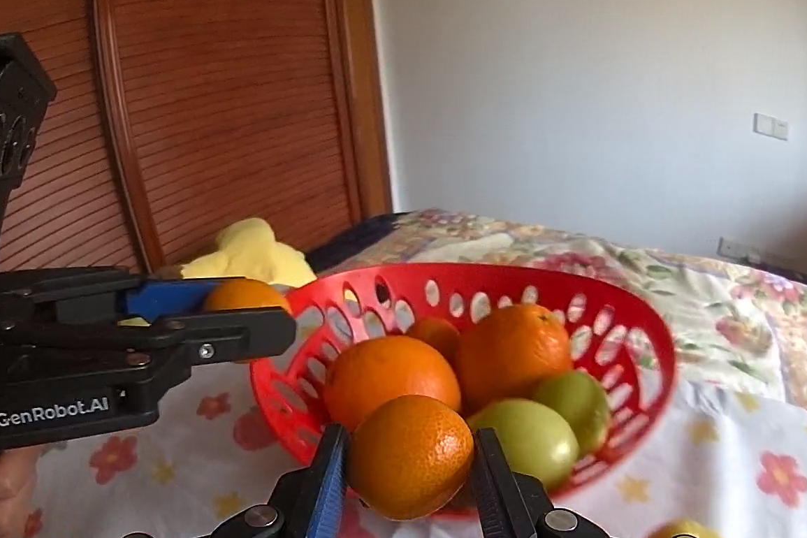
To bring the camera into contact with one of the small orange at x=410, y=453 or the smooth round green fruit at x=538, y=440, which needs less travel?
The small orange

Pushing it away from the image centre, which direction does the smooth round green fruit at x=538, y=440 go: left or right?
Right

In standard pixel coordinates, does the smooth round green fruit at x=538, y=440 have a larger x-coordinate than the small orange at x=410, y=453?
Yes

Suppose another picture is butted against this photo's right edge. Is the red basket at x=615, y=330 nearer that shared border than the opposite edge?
Yes

